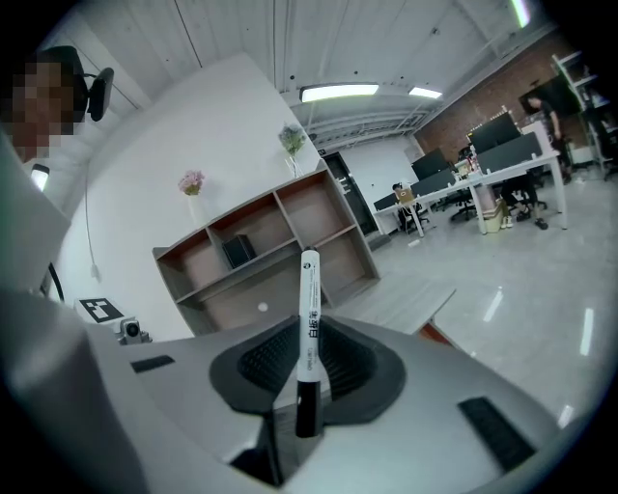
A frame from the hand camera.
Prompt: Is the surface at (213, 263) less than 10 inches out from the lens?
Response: Nope.

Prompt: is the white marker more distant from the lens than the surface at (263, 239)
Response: Nope.

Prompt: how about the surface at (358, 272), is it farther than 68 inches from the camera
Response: Nope.

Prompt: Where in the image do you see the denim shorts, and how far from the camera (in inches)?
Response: No denim shorts in view.

